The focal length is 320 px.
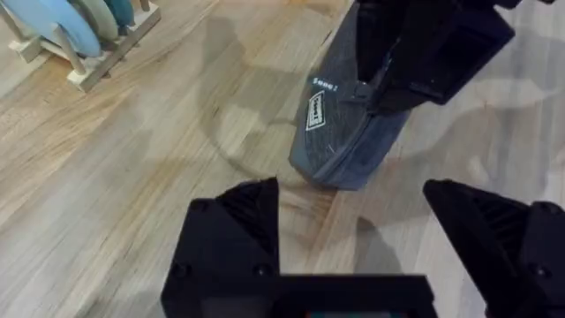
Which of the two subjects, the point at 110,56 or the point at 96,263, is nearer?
the point at 96,263

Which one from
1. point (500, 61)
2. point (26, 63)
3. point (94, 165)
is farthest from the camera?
point (500, 61)

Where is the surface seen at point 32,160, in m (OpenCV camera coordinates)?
(-0.214, -0.002, 0.278)

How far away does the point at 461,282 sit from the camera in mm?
294

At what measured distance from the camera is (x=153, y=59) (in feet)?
1.124

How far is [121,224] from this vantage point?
268 mm

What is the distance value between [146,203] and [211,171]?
0.202 feet

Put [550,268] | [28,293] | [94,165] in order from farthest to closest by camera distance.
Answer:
[94,165], [28,293], [550,268]

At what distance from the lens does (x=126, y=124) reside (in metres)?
0.307

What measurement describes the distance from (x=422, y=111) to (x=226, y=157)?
0.231 meters

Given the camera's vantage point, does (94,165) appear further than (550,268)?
Yes

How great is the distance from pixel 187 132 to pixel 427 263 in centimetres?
25.8

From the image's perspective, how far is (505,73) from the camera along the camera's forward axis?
422 mm

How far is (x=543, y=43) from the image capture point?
46.2 cm

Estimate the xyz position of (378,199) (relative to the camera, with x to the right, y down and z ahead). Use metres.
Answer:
(0.096, 0.036, 0.315)

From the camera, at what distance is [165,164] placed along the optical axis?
0.296 meters

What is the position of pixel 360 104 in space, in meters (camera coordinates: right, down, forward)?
(0.063, -0.045, 0.253)

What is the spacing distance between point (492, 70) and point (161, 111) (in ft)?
1.360

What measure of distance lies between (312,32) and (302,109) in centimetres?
11.7

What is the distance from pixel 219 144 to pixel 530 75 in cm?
42.1

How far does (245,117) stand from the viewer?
330 millimetres

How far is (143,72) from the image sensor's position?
33.4cm

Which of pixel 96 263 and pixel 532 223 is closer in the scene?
pixel 532 223
